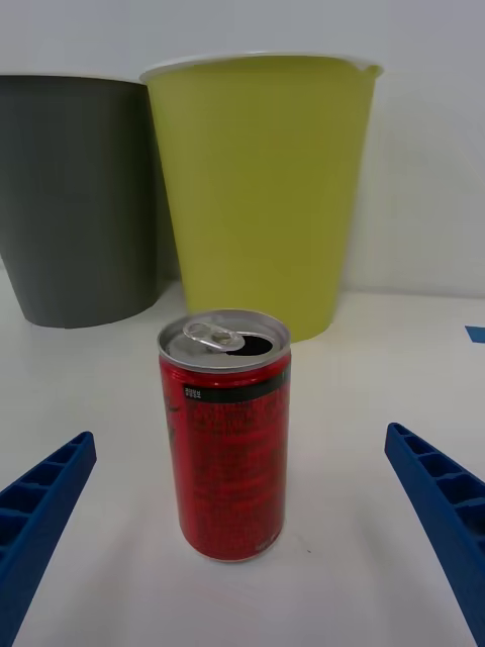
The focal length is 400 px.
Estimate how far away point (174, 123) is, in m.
0.30
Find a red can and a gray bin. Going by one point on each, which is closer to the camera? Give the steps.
Red can: pixel (224, 435), depth ≈ 14.3 cm
Gray bin: pixel (75, 196), depth ≈ 35.8 cm
Comparison: 14.3 < 35.8
Answer: red can
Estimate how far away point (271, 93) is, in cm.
26.9
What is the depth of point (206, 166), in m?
0.30
